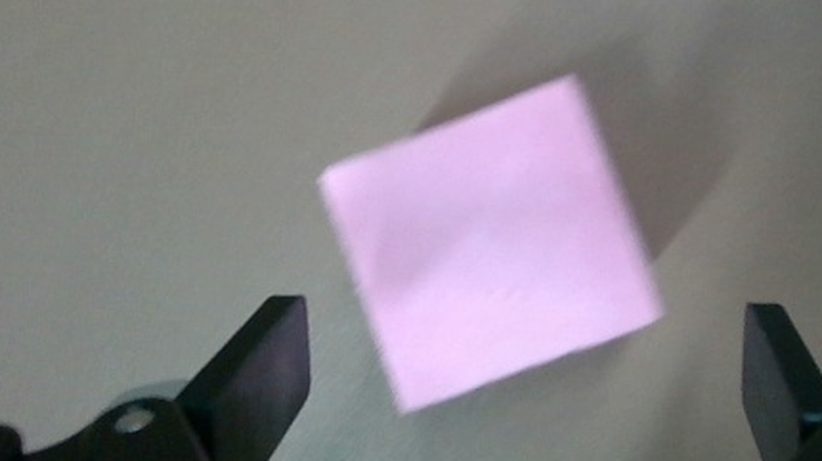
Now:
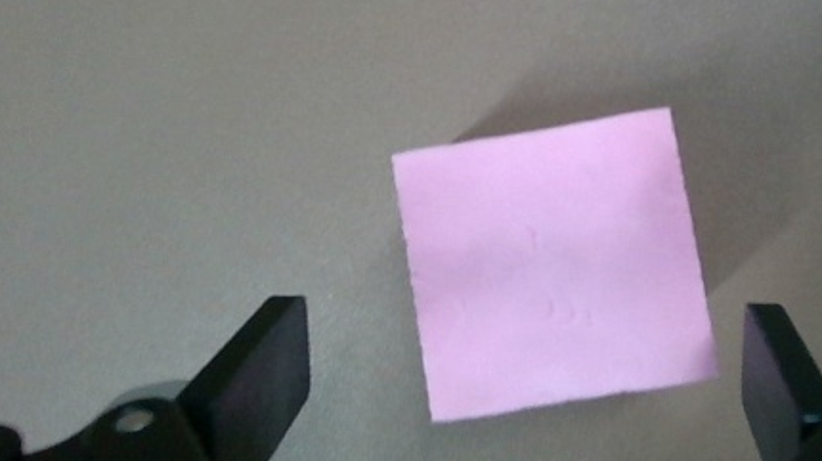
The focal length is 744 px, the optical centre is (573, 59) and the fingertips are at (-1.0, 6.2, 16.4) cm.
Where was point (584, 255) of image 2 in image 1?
[515, 232]
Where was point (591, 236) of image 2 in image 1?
[518, 213]
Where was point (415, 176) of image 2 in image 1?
[349, 186]
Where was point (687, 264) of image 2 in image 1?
[607, 224]
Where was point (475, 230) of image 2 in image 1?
[412, 225]
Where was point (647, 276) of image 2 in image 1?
[574, 241]
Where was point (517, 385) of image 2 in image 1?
[474, 363]
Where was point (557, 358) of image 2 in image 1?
[506, 332]
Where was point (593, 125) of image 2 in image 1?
[499, 111]
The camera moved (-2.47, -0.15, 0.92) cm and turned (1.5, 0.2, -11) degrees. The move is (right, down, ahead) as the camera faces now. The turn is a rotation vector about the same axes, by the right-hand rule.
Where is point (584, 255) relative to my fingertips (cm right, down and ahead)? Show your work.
Match in image 1: (515, 232)
Lens distortion: small
Corrected for the turn = (515, 232) rotated by (-1.5, -0.2, 11) degrees = (478, 238)
Disparity in x = 478 - 584 = -106 px
Pixels from centre = 478 - 573 = -95 px
Depth = (focal length * move right - pixels from centre * move ahead) / disparity = (744 * (-2.47) - (-95) * 0.92) / (-106) = (-1837.68 - (-87.4)) / (-106) = -1750.28 / (-106) = 16.5 cm
Right of the camera = (x - centre x) * depth / focal length = (584 - 573) * 16.5 / 744 = 0.2 cm
Down from the camera = (y - centre y) * depth / focal length = (255 - 59) * 16.5 / 744 = 4.3 cm
From the fingertips = (right, down, depth) - fingertips = (0.2, 4.3, 16.5) - (-1.0, 6.2, 16.4) = (1.2, -1.9, 0.1) cm
Between the fingers? no
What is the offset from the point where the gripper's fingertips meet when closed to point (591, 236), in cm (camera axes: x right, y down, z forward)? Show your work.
Match in image 1: (518, 213)
Lens distortion: small
Corrected for the turn = (518, 213) rotated by (-1.5, -0.2, 11) degrees = (485, 220)
Disparity in x = 485 - 591 = -106 px
Pixels from centre = 485 - 573 = -88 px
Depth = (focal length * move right - pixels from centre * move ahead) / disparity = (744 * (-2.47) - (-88) * 0.92) / (-106) = (-1837.68 - (-80.96)) / (-106) = -1756.72 / (-106) = 16.6 cm
Right of the camera = (x - centre x) * depth / focal length = (591 - 573) * 16.6 / 744 = 0.4 cm
Down from the camera = (y - centre y) * depth / focal length = (236 - 59) * 16.6 / 744 = 3.9 cm
From the fingertips = (right, down, depth) - fingertips = (0.4, 3.9, 16.6) - (-1.0, 6.2, 16.4) = (1.4, -2.3, 0.2) cm
Between the fingers? no
